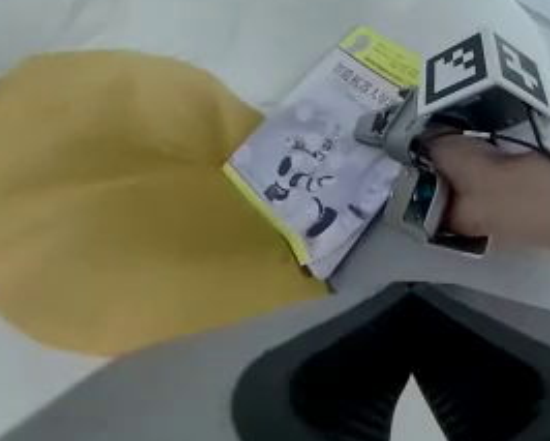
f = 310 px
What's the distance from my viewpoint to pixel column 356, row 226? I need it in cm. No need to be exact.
about 32 centimeters
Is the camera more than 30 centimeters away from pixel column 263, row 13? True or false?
true
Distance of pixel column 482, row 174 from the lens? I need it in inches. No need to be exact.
about 7 inches
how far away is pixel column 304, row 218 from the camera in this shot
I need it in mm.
about 345 millimeters
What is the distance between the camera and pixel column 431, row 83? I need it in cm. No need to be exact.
about 19 centimeters
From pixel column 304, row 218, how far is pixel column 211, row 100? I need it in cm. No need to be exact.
about 20 centimeters
